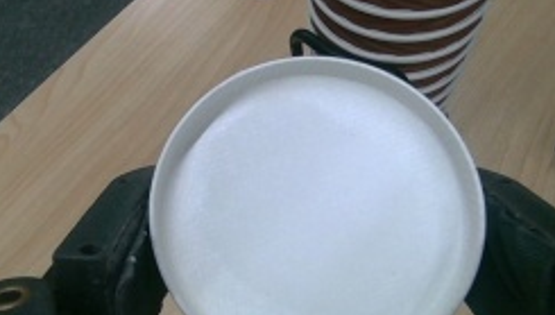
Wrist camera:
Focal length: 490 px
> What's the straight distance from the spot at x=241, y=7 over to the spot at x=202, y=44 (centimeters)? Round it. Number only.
5
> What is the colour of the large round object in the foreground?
The round object is white.
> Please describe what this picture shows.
The picture shows a round white object between two dark gripper jaws above a wood-grain surface, with a brown and white ridged cup behind it.
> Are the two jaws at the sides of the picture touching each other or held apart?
The jaws are held apart.
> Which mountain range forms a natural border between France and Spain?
The Pyrenees
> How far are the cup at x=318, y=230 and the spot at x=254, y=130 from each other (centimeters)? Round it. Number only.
2
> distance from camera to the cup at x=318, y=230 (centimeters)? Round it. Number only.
8
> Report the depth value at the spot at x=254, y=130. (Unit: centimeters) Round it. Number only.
9
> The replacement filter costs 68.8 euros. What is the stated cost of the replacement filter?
68.8 euros
